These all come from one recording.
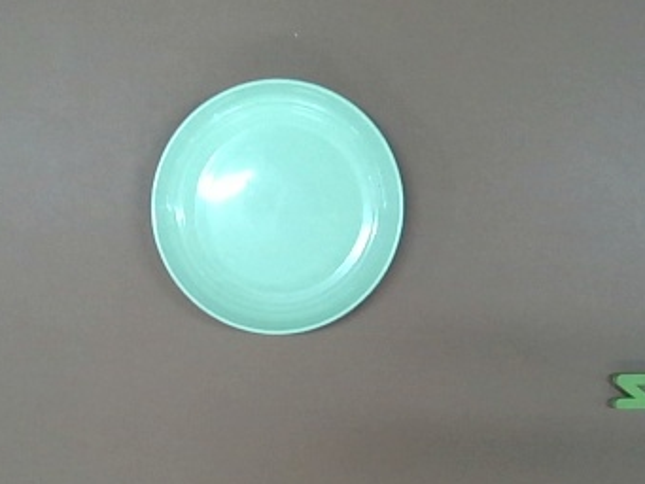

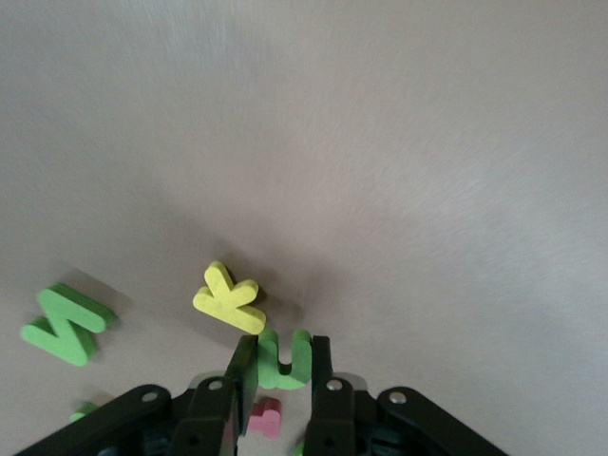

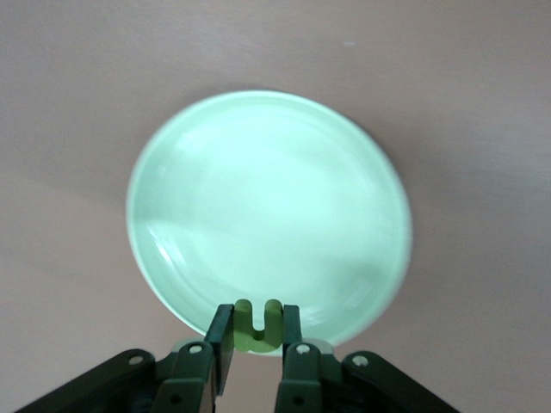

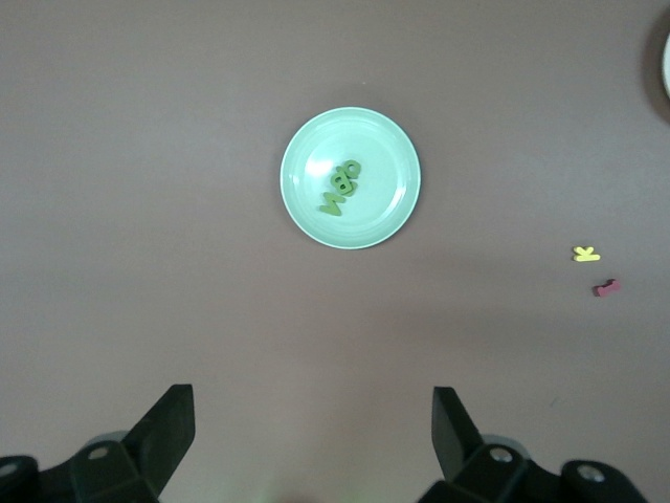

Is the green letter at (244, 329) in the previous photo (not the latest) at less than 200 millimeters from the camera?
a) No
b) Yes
b)
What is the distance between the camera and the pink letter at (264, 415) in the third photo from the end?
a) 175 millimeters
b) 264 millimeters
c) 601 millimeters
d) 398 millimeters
a)
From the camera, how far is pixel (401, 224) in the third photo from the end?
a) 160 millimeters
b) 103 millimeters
a)
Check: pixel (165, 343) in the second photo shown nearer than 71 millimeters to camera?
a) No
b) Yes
a)
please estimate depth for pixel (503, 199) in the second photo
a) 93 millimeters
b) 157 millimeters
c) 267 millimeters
b)
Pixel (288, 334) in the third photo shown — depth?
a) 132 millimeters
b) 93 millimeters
a)
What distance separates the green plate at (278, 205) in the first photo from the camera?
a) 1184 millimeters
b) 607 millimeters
b)
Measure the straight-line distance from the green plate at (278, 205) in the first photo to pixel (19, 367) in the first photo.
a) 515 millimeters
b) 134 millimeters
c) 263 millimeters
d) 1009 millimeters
c)
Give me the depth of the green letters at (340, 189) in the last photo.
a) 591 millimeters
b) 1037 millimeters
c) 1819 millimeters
a)
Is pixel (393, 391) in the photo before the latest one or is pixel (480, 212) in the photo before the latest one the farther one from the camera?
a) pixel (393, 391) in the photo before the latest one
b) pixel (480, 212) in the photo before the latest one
b)
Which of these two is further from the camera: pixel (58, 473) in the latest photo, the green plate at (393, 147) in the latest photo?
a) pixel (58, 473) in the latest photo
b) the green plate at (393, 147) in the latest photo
b)
